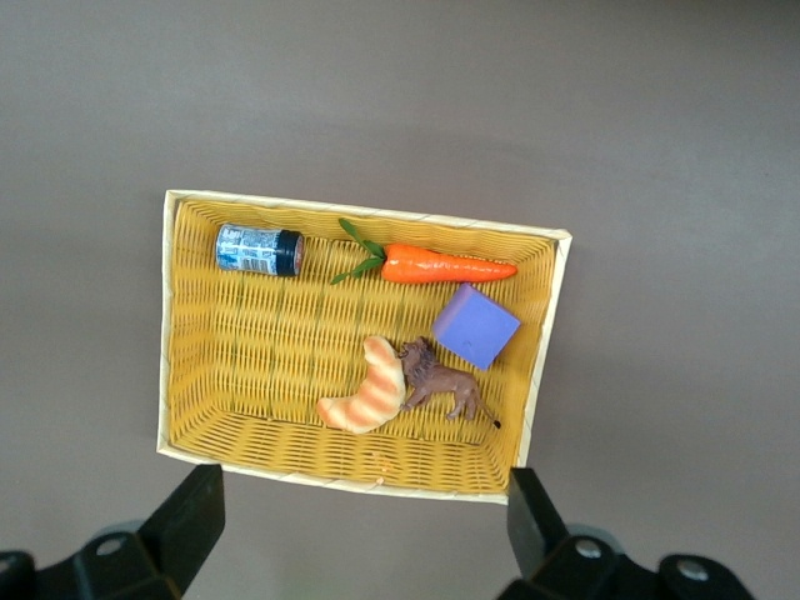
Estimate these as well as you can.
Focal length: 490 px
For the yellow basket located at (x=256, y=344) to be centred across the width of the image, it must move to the right.
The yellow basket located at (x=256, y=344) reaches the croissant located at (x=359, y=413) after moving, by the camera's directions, 11.8 cm right, 7.2 cm down and 2.4 cm back.
